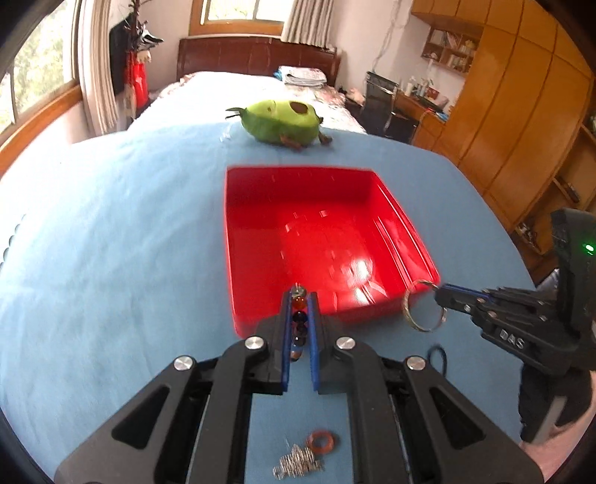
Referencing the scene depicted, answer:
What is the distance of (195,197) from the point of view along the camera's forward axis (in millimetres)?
341

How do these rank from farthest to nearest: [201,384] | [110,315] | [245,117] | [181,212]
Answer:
[245,117], [181,212], [110,315], [201,384]

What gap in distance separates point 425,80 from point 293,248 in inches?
128.63

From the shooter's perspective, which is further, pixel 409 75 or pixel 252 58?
pixel 409 75

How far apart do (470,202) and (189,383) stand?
2.467ft

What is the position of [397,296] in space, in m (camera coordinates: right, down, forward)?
(0.101, 0.052, 0.216)

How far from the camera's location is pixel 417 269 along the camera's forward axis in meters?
0.288

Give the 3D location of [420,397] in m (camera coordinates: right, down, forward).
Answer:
(0.034, 0.042, 0.047)

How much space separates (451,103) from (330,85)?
1.527m

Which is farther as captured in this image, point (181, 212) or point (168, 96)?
point (168, 96)

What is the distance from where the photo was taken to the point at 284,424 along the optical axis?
0.582ft

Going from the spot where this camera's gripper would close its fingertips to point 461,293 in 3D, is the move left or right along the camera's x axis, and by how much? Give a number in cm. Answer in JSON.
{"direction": "right", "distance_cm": 14.0}

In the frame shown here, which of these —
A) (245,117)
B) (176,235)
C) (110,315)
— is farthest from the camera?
(245,117)

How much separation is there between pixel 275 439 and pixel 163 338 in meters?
0.159

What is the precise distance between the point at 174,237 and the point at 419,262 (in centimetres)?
34.1

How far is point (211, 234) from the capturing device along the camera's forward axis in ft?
0.993

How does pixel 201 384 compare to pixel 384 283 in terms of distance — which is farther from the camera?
pixel 384 283

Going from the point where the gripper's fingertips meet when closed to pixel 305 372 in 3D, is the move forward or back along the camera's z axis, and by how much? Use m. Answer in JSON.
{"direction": "forward", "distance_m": 0.087}

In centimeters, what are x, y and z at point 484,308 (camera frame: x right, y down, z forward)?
(14.4, 4.9, 13.0)

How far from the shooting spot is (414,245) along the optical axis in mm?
294

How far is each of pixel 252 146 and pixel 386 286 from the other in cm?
38.8

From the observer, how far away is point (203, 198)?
34.3 cm

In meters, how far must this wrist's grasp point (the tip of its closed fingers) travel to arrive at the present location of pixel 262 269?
0.163

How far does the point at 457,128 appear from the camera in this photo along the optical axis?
4.789ft

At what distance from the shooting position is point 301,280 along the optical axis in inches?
11.34

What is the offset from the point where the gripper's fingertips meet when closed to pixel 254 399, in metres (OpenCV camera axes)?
(-0.044, 0.120, 0.059)

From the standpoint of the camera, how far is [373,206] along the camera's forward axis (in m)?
0.384
